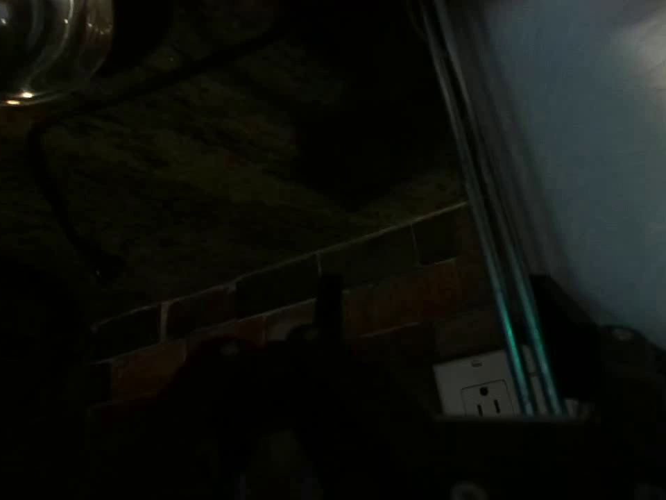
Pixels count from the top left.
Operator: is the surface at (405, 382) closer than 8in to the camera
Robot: nope
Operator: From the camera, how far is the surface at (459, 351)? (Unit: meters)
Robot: approximately 0.401m
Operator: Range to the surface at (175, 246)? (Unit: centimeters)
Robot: approximately 46.0cm
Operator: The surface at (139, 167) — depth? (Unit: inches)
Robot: approximately 14.0in
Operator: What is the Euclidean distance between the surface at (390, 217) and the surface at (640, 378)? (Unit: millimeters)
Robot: approximately 357mm
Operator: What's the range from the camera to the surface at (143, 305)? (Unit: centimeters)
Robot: approximately 56.9cm
